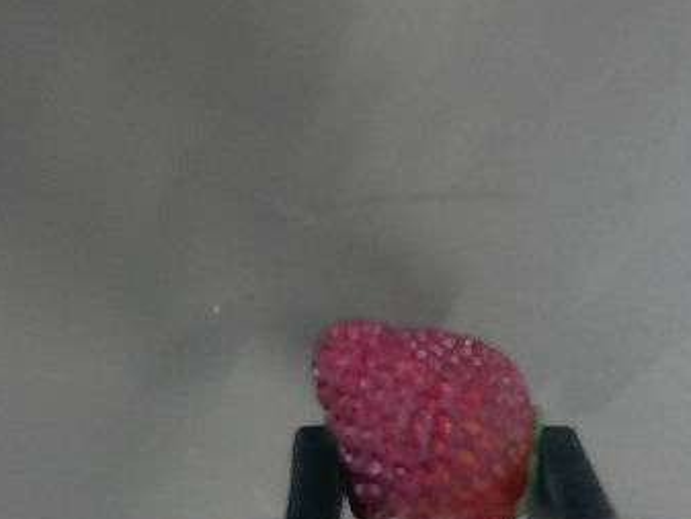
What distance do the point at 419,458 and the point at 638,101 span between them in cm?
6.1

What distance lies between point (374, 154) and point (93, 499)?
8.7cm

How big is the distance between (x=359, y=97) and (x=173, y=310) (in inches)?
1.87

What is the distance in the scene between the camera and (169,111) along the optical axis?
13.7cm

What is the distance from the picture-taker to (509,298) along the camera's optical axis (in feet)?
0.516

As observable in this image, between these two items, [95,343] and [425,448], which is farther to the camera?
[95,343]

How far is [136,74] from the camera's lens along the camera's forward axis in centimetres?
13.3

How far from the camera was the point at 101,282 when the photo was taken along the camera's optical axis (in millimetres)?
152

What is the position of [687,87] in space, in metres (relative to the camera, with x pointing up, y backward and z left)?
(0.025, -0.137, -0.049)

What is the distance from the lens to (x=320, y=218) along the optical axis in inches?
5.79

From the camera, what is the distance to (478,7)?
12.9 centimetres

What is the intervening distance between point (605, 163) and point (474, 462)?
0.049 metres

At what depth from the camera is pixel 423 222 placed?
0.487ft

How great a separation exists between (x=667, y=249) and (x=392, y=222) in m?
0.045

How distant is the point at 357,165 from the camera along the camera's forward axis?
0.467ft

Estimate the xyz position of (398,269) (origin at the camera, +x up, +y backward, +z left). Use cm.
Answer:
(-0.2, -15.3, -0.9)

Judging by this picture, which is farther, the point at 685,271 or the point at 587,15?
the point at 685,271

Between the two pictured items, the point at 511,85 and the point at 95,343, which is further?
the point at 95,343

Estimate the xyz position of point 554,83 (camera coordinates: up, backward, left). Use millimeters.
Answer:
(25, -136, -30)

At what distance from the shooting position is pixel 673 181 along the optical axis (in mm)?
146

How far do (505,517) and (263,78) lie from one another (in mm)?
72
